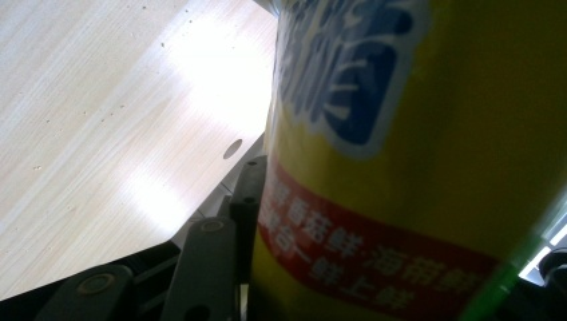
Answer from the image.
Of the point at <67, 79> and the point at <88, 107>, the one farther from the camera is the point at <88, 107>.
Straight-line distance, the point at <67, 79> to the point at <169, 64>: 8.4 cm.
Seen from the camera, of the point at <368, 218> and the point at <169, 64> the further one is the point at <169, 64>.
